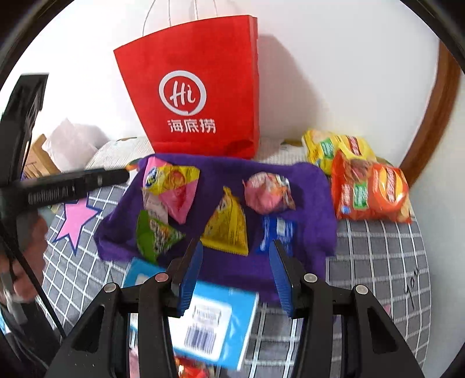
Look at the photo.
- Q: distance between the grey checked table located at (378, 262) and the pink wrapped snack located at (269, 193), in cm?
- approx. 21.6cm
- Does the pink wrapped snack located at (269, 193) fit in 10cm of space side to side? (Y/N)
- Y
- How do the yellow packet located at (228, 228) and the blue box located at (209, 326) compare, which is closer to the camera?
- the blue box
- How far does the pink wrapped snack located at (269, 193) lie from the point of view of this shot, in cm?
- approx. 24.3cm
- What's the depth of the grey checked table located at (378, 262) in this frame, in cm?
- approx. 20.7cm
